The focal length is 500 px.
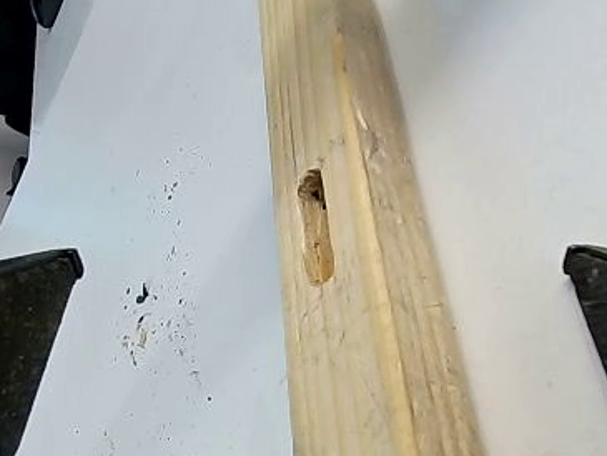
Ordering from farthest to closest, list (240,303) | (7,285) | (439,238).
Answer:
(240,303) → (439,238) → (7,285)

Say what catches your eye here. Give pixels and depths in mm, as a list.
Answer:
- leg (343, 297): 103 mm

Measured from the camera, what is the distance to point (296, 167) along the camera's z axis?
0.126 meters

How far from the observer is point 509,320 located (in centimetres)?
9.5

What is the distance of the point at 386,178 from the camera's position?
0.112 m

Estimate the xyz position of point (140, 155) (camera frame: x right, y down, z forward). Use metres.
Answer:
(-0.083, -0.037, 0.256)

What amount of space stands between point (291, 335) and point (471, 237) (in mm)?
44

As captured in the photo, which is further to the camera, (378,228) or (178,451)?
(178,451)

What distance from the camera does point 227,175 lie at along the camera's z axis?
18.5cm

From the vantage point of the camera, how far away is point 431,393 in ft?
0.298

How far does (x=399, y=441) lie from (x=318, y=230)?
0.050 metres

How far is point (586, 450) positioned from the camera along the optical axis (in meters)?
0.081

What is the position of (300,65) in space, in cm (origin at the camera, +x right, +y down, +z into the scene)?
(-0.1, -4.5, 13.8)

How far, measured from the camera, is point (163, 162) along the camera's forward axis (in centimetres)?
23.2

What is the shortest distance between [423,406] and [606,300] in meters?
0.034

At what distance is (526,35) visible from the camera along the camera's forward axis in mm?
107
